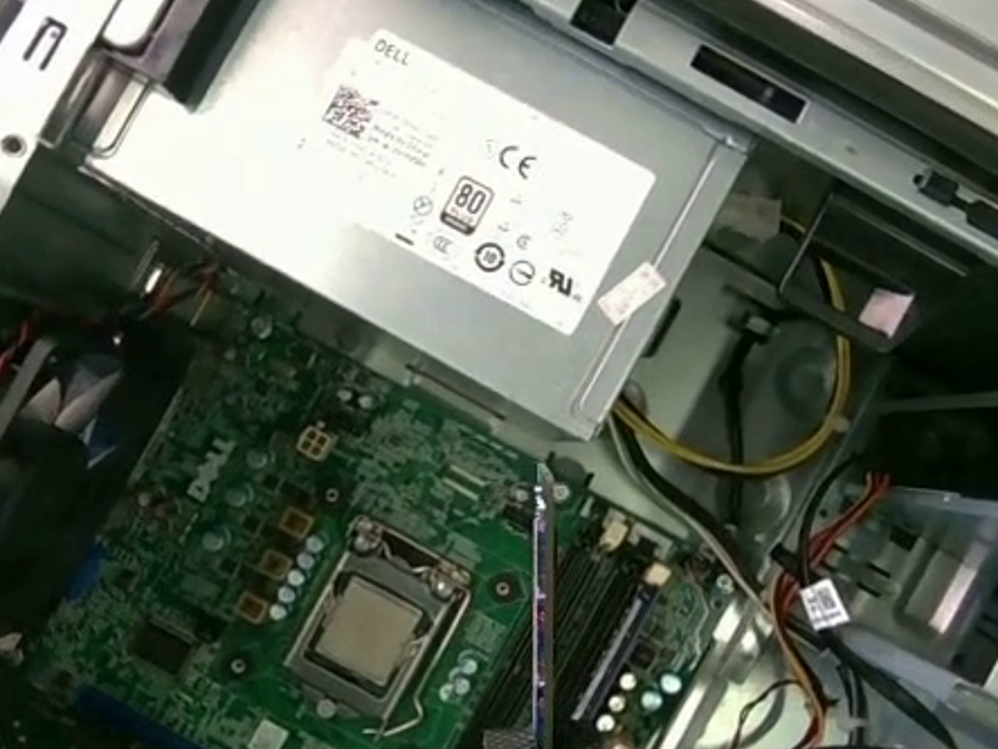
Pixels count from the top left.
Sorting the image centre and the circuit board at x=297, y=606 by x ascending, which comes first, the object or the centre? Answer: The object.
Suppose a robot drags the circuit board at x=297, y=606 a little to the left. Relative to the image, is that toward the centre or away from the centre? Answer: Away from the centre.
